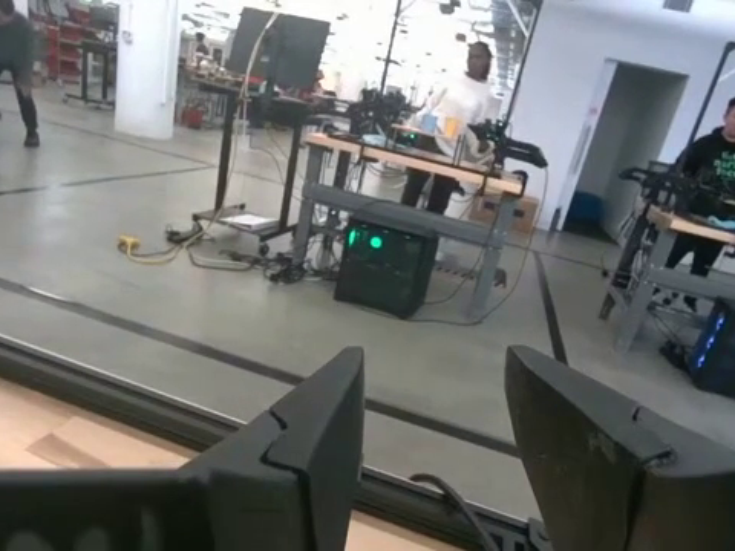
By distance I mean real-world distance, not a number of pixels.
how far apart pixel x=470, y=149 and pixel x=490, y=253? approx. 2 feet
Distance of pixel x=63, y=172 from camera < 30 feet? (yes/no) yes
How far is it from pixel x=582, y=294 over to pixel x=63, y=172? approx. 14 feet
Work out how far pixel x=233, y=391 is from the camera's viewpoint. approx. 6 feet
